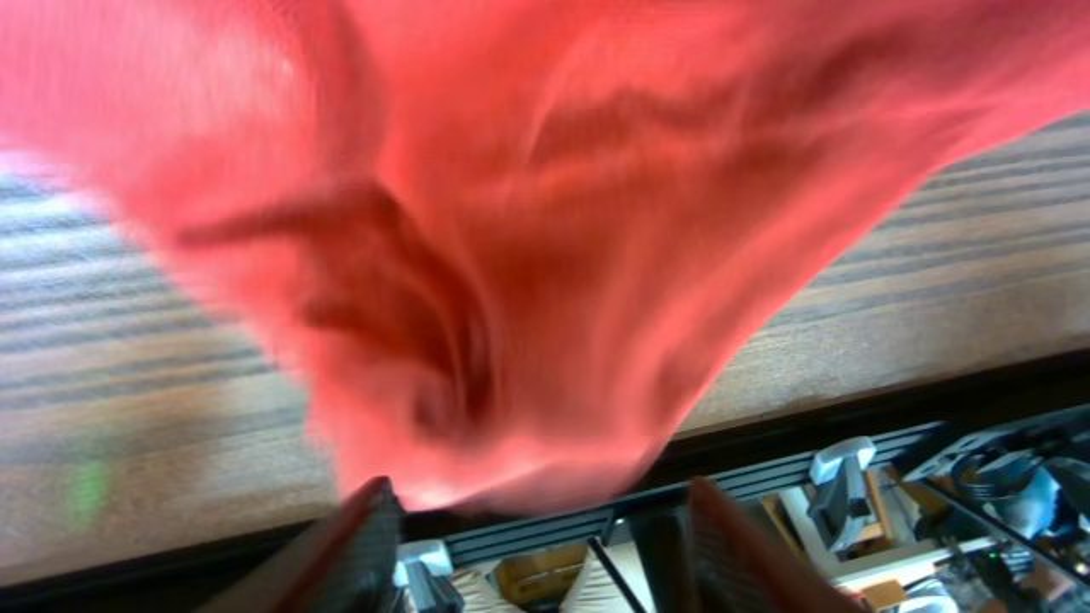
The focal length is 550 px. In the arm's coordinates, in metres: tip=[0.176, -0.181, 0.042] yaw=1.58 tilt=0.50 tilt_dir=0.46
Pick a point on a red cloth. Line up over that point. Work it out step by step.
Red cloth: at (504, 198)
Going straight down, the gripper lands at: (488, 266)
Error right in the picture: about 0.005 m
Error up in the picture: about 0.018 m
Picture right, in the arm's axes = (cos(yaw), sin(yaw)) = (cos(1.58), sin(1.58)) = (-0.009, 1.000)
Picture up, in the arm's axes = (-sin(yaw), cos(yaw)) = (-1.000, -0.009)
Move = error right * picture right + error up * picture up = 0.005 * (-0.009, 1.000) + 0.018 * (-1.000, -0.009) = (-0.018, 0.005) m
Target = tip + move = (0.176, -0.181) + (-0.018, 0.005) = (0.158, -0.176) m
Distance to move = sqrt((-0.018)^2 + 0.005^2) = 0.019 m
Lined up before moving (within 0.02 m)? 0.019 < 0.02, so yes
